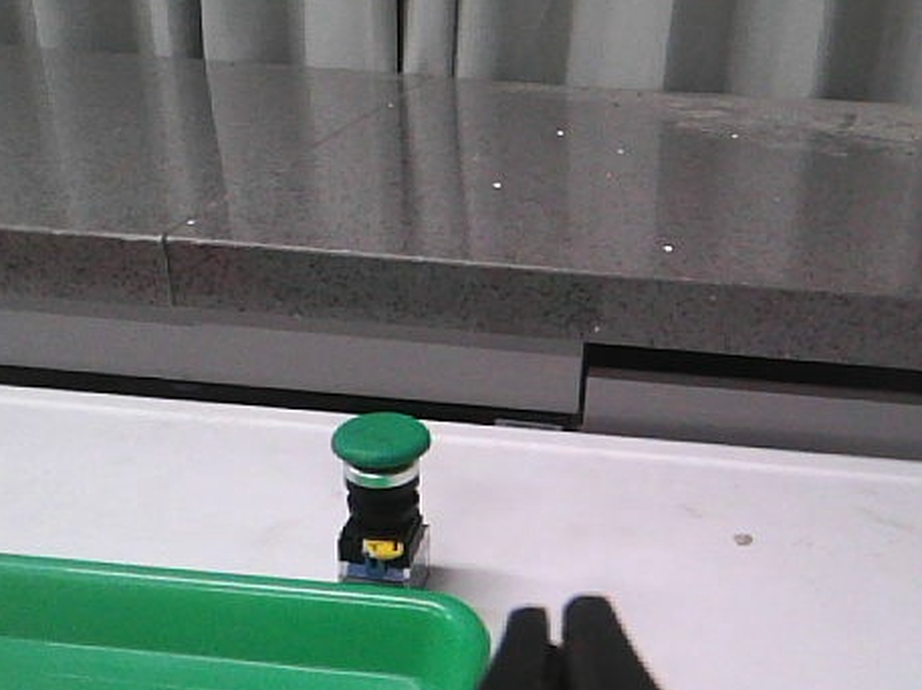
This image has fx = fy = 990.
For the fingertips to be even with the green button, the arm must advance 0.254 m.
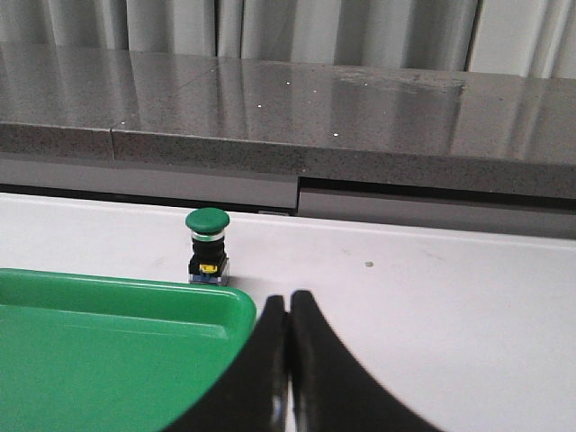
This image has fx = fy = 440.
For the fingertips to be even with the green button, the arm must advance 0.255 m.
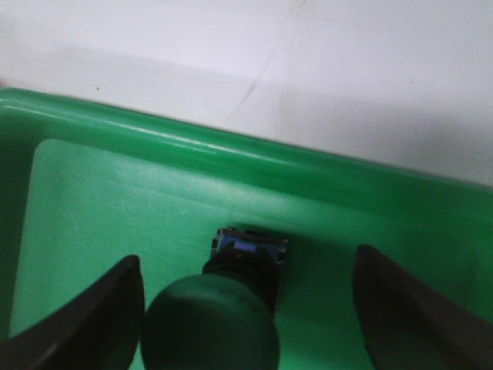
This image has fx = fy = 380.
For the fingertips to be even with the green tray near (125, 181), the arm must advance 0.074 m.
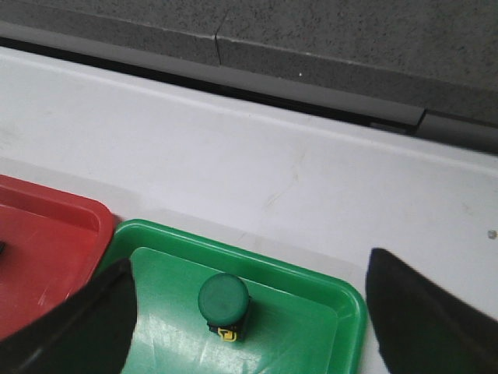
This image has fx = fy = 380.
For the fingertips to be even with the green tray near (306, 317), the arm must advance 0.185 m.
